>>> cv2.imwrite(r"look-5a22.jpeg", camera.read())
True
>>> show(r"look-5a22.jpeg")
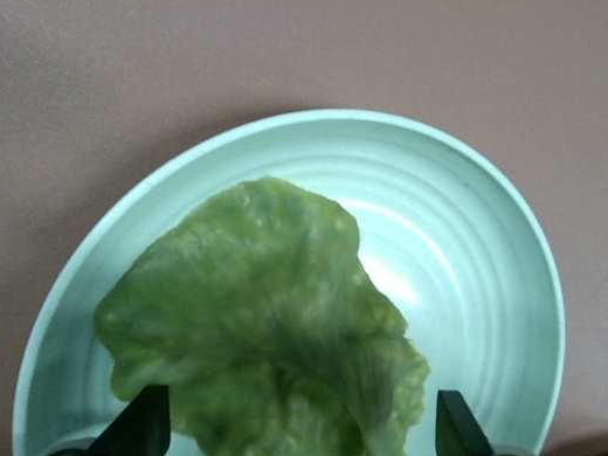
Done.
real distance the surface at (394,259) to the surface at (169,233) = 9 cm
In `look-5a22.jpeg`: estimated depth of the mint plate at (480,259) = 19 cm
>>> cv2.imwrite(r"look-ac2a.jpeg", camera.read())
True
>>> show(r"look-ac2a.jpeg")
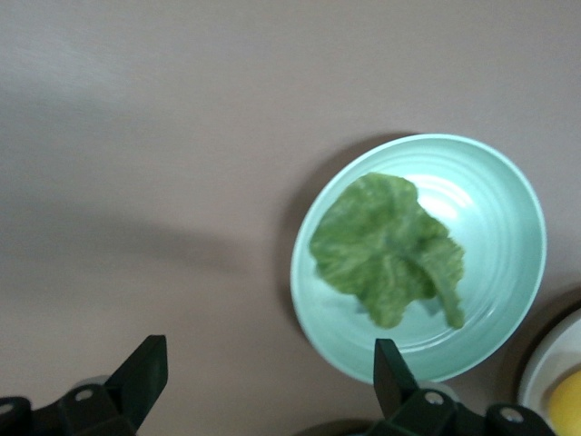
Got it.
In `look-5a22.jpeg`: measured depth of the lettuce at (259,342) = 15 cm
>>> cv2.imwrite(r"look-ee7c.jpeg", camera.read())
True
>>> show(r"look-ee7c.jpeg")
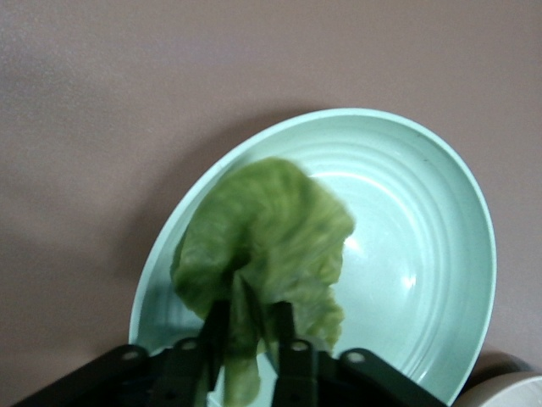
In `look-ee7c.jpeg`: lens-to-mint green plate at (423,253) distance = 19 cm
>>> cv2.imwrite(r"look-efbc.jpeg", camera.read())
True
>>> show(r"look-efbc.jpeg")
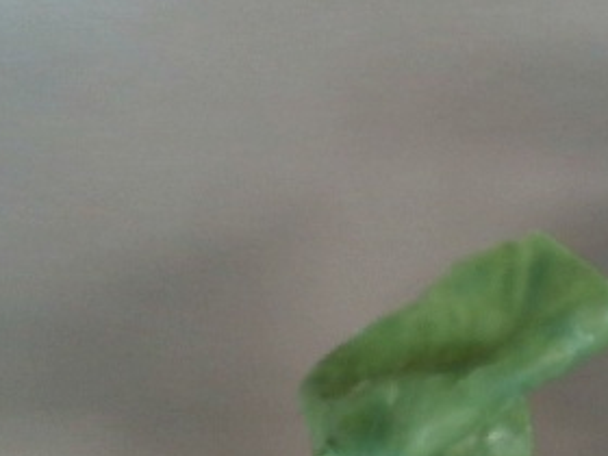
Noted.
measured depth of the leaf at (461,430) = 15 cm
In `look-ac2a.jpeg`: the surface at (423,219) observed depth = 26 cm
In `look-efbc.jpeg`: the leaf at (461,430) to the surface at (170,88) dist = 16 cm
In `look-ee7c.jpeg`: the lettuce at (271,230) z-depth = 15 cm
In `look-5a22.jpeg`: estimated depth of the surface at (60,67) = 14 cm
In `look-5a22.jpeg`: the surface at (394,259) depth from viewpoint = 18 cm
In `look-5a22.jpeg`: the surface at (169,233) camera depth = 15 cm
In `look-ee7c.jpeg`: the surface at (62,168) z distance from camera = 13 cm
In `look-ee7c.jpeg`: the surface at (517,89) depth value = 22 cm
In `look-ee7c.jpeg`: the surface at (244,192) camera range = 14 cm
